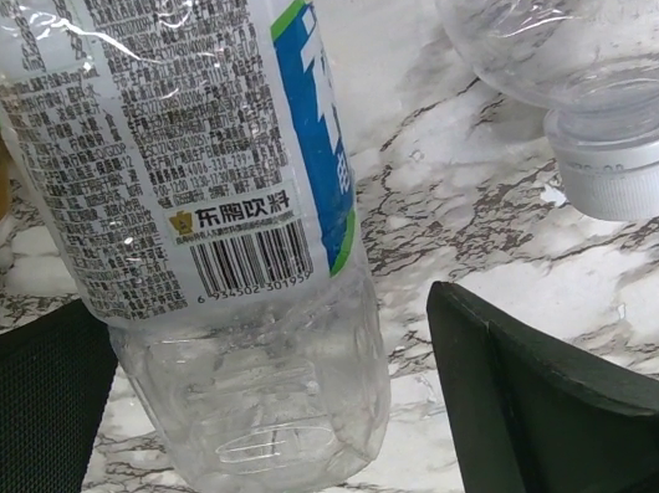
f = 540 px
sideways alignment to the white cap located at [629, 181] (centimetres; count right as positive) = +8.0
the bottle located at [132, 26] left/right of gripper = left
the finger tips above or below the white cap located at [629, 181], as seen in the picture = below
